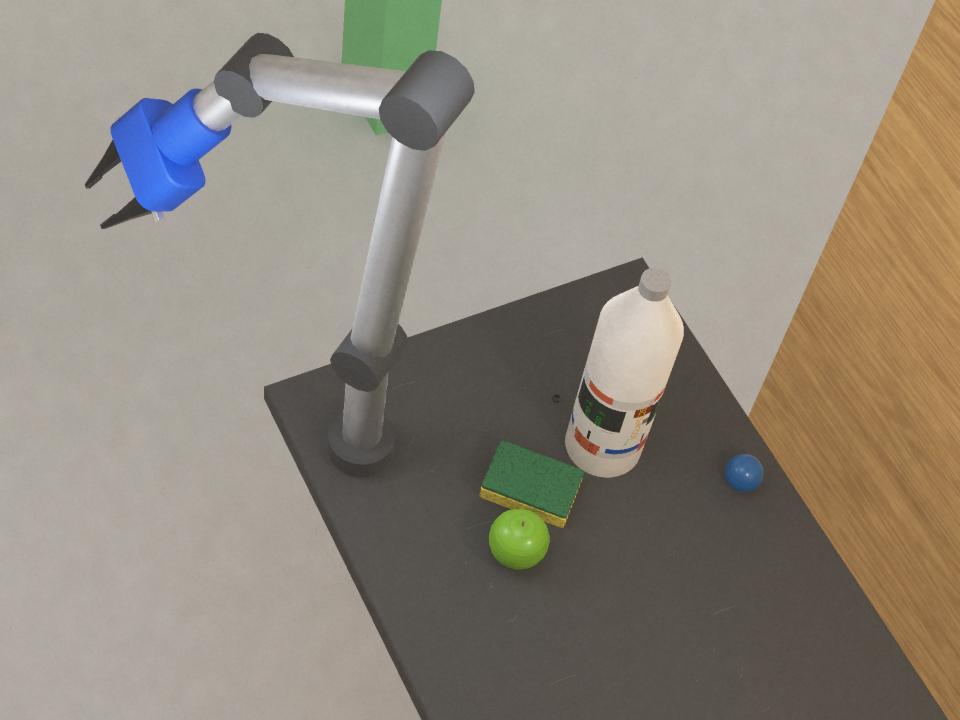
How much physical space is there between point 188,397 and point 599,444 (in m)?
1.185

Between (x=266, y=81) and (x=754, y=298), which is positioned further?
(x=754, y=298)

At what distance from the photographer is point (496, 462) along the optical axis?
1.821 metres

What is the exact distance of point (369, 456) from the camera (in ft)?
5.904

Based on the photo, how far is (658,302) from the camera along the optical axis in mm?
1633

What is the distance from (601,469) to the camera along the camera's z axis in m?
1.844

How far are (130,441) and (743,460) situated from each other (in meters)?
1.263

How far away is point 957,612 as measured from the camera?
2.268 meters

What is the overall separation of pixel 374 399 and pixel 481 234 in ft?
4.554

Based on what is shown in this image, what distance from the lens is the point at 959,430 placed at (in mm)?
2128

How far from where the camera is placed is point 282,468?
9.032ft

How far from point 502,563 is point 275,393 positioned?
332mm

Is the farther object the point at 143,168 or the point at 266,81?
the point at 143,168

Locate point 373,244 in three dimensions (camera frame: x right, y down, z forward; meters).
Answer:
(-0.097, -0.106, 1.512)

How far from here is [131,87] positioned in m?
3.191

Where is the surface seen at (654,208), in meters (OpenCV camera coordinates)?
(0.333, -0.289, 3.159)

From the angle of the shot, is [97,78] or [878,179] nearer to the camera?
[878,179]
